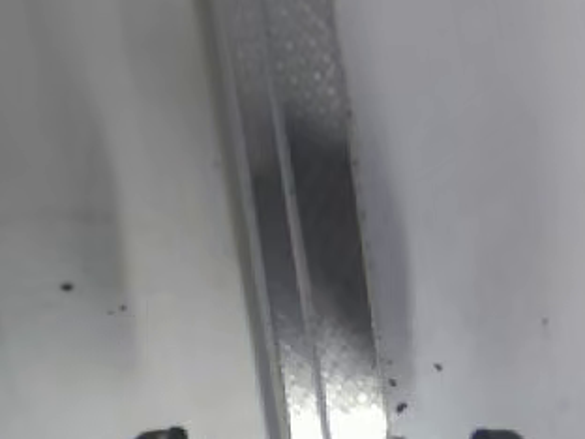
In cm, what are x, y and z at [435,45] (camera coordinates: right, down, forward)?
(2.1, -2.6, 13.9)

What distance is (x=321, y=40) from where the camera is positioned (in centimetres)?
13.6

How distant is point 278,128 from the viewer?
0.137 meters

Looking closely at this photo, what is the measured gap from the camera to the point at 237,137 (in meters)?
0.138

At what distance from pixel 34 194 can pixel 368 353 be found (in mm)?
57

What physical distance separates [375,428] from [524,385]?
2.6cm

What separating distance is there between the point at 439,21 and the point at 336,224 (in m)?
0.034

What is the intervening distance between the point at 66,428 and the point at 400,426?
0.174 feet

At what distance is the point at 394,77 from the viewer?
139mm

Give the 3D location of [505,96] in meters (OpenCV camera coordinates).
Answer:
(0.033, -0.019, 0.142)

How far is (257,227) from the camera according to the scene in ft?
0.459

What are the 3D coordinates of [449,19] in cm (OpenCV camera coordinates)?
(2.3, -3.0, 13.9)

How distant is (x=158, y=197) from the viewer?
14.0cm

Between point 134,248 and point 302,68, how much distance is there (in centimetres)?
3.7

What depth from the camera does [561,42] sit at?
14.2 centimetres

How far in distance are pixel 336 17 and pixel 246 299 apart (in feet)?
0.148

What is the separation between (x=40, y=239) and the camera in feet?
0.455

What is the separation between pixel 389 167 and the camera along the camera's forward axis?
141 mm
